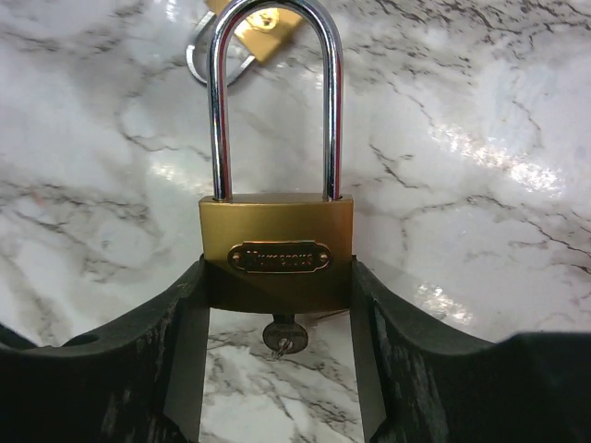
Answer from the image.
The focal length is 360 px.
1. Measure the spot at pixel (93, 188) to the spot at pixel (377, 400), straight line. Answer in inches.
About 7.0 in.
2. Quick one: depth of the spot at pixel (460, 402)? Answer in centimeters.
About 5.1 cm.
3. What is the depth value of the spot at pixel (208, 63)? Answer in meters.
About 0.126 m.
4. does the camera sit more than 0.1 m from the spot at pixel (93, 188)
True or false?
True.
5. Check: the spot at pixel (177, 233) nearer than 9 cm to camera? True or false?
False.
